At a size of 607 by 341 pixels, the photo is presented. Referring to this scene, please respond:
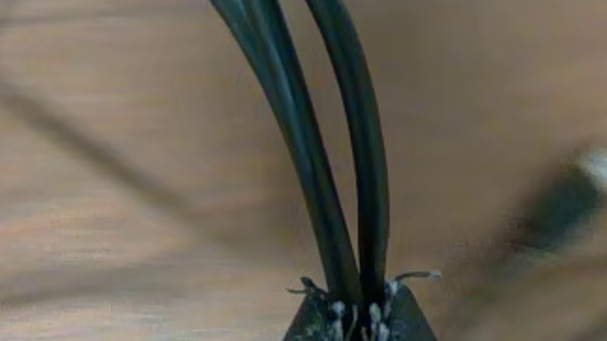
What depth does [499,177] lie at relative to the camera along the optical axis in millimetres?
195

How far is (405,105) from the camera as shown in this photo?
0.197m

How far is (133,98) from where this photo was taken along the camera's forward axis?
0.635ft

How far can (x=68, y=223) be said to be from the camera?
18.8cm

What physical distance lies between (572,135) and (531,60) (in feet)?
0.095

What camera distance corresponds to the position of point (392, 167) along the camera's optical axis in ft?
0.637

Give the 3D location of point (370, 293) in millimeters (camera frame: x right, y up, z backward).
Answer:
(10, -19, -94)

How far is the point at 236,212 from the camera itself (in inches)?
7.49

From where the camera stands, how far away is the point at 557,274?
0.192 metres

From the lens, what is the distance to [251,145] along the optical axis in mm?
193

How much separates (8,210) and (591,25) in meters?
0.199

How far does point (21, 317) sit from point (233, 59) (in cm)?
9.8

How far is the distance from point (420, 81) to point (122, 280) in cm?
11.1

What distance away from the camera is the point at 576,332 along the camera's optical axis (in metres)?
0.190

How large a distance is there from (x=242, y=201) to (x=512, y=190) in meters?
0.087

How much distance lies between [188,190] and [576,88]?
0.436 ft

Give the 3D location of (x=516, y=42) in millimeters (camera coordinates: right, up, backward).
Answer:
(73, 44, -202)

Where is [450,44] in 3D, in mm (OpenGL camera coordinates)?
(50, 43, -201)
